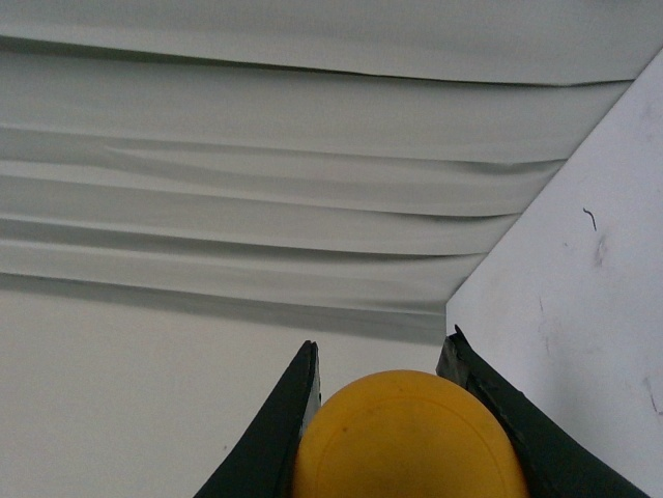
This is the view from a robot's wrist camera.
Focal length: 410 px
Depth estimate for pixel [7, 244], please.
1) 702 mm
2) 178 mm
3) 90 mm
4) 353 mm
1) 702 mm
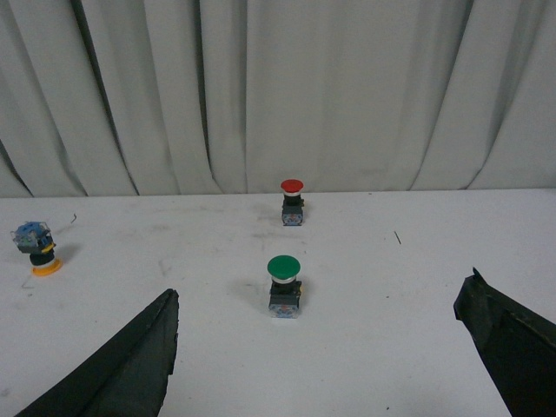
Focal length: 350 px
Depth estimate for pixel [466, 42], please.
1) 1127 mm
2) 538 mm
2) 538 mm
